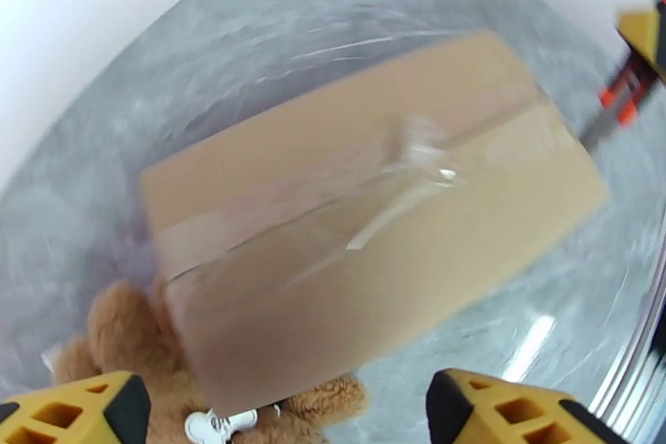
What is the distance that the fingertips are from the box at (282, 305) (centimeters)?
7.4 centimeters
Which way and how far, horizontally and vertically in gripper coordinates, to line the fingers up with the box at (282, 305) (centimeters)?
0.6 centimeters left; 3.0 centimeters down
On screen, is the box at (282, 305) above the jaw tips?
yes
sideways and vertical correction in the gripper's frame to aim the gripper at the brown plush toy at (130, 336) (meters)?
0.096 meters left; 0.076 meters down
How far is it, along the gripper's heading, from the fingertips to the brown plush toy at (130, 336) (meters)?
0.085 meters
